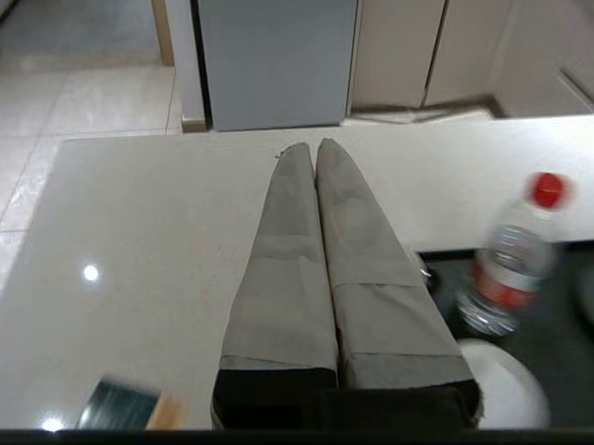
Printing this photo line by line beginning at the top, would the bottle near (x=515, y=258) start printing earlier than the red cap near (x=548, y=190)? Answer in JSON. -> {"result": "no"}
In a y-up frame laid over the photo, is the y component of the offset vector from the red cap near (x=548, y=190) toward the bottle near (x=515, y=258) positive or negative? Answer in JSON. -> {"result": "negative"}
